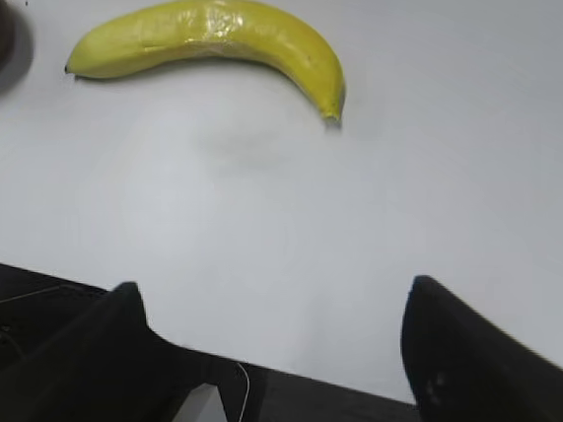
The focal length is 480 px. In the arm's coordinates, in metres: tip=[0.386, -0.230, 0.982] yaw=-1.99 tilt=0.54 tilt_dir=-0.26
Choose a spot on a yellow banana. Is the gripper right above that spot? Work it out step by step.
Yellow banana: at (212, 40)
Going straight down, the gripper lands at: (300, 289)
Error right in the image ≈ -0.049 m
Error up in the image ≈ 0.150 m
Image right, in the arm's axes = (cos(yaw), sin(yaw)) = (cos(-1.99), sin(-1.99)) = (-0.407, -0.913)
Image up, in the arm's axes = (-sin(yaw), cos(yaw)) = (0.913, -0.407)
Move = error right × image right + error up × image up = -0.049 × (-0.407, -0.913) + 0.150 × (0.913, -0.407) = (0.157, -0.016) m
New position = tip + move = (0.386, -0.230) + (0.157, -0.016) = (0.543, -0.246) m
Length of the move = √(0.157² + (-0.016)²) = 0.158 m
Lined up (within 0.02 m)? 0.158 ≥ 0.02, so no
